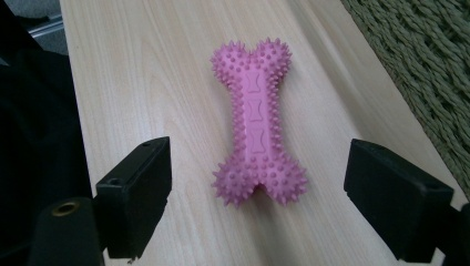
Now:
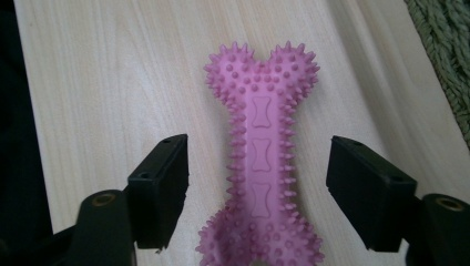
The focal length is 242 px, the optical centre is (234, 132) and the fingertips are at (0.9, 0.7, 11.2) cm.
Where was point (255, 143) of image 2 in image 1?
[250, 103]
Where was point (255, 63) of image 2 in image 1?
[246, 53]
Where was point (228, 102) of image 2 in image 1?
[229, 80]
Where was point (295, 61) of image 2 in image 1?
[273, 48]
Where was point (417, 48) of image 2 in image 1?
[362, 42]
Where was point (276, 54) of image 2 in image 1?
[260, 46]
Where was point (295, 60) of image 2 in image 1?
[273, 47]
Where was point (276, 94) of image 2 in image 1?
[262, 70]
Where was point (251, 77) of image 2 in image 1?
[244, 60]
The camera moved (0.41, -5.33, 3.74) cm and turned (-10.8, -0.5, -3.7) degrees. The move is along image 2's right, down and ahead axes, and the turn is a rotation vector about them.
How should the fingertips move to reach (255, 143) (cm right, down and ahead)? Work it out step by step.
In image 1: (250, 103)
Lens distortion: small
Corrected for the turn = (250, 103) rotated by (10.8, 0.5, 3.7) degrees = (256, 56)
Disparity in y = 56 - 143 = -87 px
Pixels from centre = 56 - 132 = -76 px
Depth = (focal length * move down - pixels from centre * move ahead) / disparity = (242 * (-5.33) - (-76) * 3.74) / (-87) = (-1289.86 - (-284.24)) / (-87) = -1005.62 / (-87) = 11.6 cm
Right of the camera = (x - centre x) * depth / focal length = (255 - 234) * 11.6 / 242 = 1.0 cm
Down from the camera = (y - centre y) * depth / focal length = (143 - 132) * 11.6 / 242 = 0.5 cm
Offset = (right, down, depth) - fingertips = (1.0, 0.5, 11.6) - (0.9, 0.7, 11.2) = (0.1, -0.2, 0.4) cm
Between the fingers? yes
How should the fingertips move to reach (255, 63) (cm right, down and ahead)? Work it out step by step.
In image 1: (246, 53)
Lens distortion: small
Corrected for the turn = (246, 53) rotated by (10.8, 0.5, 3.7) degrees = (256, 0)
Disparity in y = 0 - 63 = -63 px
Pixels from centre = 0 - 132 = -132 px
Depth = (focal length * move down - pixels from centre * move ahead) / disparity = (242 * (-5.33) - (-132) * 3.74) / (-63) = (-1289.86 - (-493.68)) / (-63) = -796.18 / (-63) = 12.6 cm
Right of the camera = (x - centre x) * depth / focal length = (255 - 234) * 12.6 / 242 = 1.1 cm
Down from the camera = (y - centre y) * depth / focal length = (63 - 132) * 12.6 / 242 = -3.6 cm
Offset = (right, down, depth) - fingertips = (1.1, -3.6, 12.6) - (0.9, 0.7, 11.2) = (0.2, -4.3, 1.4) cm
Between the fingers? no
